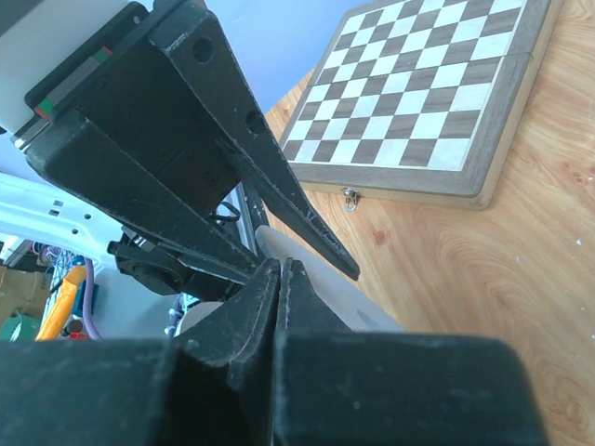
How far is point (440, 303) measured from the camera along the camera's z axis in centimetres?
32.2

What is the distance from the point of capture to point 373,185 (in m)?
0.394

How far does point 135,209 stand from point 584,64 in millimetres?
381

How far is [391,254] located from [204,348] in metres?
0.320

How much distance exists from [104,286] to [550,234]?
0.712 metres

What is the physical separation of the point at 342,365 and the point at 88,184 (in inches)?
4.59

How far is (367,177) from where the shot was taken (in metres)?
0.403

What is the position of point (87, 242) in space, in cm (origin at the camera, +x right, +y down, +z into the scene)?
(-20.6, 2.0, 38.9)

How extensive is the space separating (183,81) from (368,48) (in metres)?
0.418

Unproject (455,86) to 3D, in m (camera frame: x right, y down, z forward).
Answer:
(0.151, -0.131, 0.381)

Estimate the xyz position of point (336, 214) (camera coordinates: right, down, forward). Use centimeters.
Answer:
(4.3, -1.0, 44.4)

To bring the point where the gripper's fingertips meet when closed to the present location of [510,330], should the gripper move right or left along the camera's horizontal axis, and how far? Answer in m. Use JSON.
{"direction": "right", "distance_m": 0.157}

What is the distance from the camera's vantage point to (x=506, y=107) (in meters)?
0.334

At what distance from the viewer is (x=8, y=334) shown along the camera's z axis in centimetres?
256.9

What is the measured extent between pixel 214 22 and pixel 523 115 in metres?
0.318

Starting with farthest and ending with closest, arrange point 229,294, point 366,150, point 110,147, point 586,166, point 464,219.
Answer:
point 229,294, point 366,150, point 464,219, point 586,166, point 110,147

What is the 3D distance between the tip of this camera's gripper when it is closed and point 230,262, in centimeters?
2.0

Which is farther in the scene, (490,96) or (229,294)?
(229,294)

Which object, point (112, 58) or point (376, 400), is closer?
point (376, 400)

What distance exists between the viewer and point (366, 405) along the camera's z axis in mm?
30

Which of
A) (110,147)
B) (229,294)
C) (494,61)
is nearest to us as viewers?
(110,147)

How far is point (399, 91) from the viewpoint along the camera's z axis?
1.407ft

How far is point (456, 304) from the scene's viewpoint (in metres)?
0.313

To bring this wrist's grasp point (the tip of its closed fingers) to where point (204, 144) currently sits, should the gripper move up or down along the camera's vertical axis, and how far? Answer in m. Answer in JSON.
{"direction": "up", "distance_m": 0.051}

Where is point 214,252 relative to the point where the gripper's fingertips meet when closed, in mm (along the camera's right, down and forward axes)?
(-25, -6, 3)

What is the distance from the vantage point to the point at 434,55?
1.375 ft
